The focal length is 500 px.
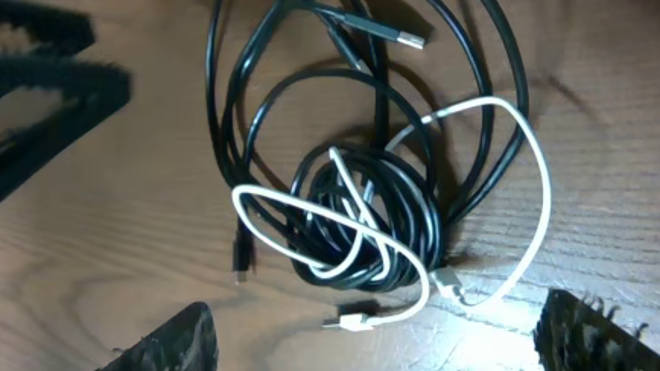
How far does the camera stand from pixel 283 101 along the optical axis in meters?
0.283

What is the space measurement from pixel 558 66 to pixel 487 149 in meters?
0.046

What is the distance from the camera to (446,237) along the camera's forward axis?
23.5 cm

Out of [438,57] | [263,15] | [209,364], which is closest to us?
[209,364]

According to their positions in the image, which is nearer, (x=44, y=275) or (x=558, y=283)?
(x=558, y=283)

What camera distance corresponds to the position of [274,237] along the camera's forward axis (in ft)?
0.962

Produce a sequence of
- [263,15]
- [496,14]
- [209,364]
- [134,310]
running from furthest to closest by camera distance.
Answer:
[134,310], [263,15], [496,14], [209,364]

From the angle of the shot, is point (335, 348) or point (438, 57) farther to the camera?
point (335, 348)

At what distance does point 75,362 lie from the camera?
1.409ft

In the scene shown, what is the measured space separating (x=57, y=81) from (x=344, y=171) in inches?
4.54

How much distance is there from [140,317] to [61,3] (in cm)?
25.3

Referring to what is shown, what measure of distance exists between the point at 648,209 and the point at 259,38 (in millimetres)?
215

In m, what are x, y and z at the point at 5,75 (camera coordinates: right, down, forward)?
(-0.105, -0.036, 0.166)

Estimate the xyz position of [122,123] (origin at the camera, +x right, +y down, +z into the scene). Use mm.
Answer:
(-150, -45, 369)

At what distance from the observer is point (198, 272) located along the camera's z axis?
0.335 metres

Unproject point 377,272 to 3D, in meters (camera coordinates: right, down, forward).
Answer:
(0.022, 0.040, 0.228)

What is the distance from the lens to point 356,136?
258mm

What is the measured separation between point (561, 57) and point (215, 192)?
0.216m

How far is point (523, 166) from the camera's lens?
8.32 inches

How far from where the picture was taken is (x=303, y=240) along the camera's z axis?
0.858ft

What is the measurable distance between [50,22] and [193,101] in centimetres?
10.1

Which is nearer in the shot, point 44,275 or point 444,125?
point 444,125

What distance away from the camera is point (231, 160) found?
30.6 centimetres
